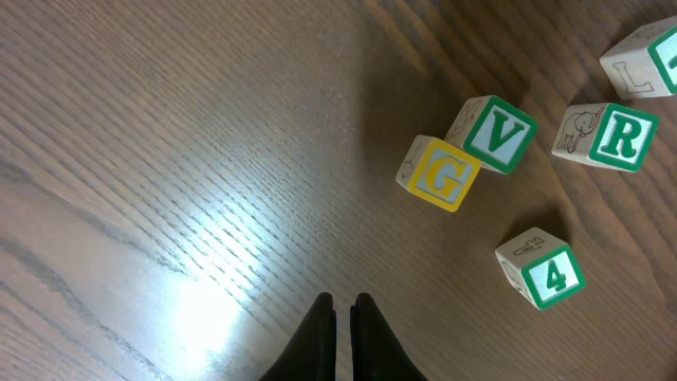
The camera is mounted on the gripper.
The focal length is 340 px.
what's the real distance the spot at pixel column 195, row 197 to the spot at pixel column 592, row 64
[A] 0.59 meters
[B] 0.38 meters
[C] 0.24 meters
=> C
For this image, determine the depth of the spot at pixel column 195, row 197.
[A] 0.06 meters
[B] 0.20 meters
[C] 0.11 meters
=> B
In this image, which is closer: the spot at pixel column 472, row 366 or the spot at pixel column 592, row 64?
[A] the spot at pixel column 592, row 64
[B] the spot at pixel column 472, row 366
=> A
